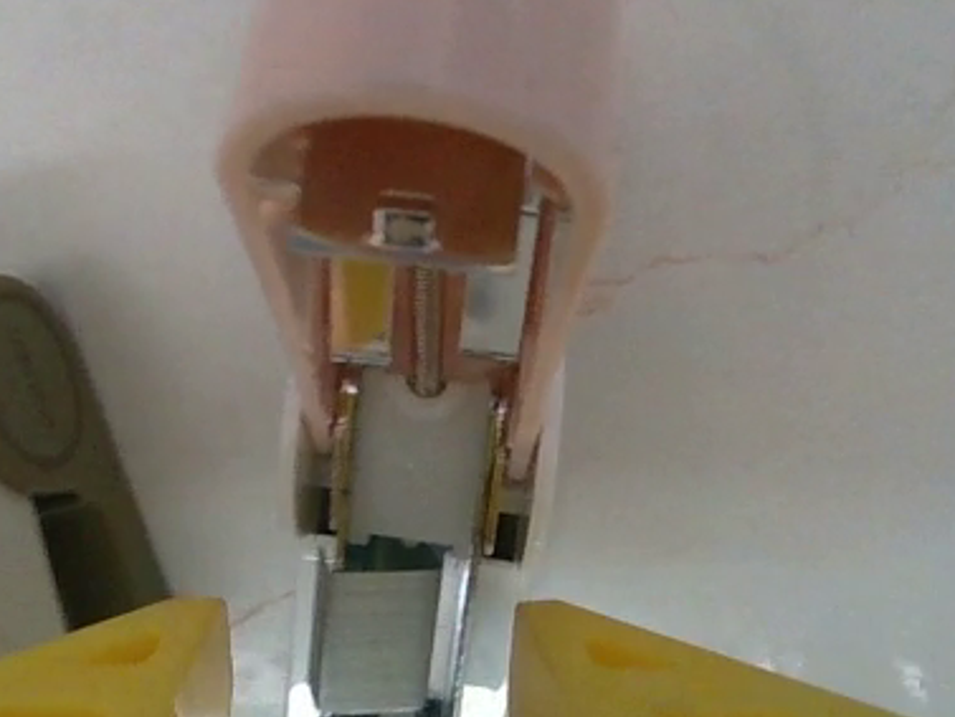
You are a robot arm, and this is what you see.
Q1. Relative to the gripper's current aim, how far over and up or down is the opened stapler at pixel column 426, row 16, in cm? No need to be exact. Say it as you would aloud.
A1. right zero centimetres; up six centimetres

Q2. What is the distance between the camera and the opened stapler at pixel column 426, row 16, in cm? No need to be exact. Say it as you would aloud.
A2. five centimetres

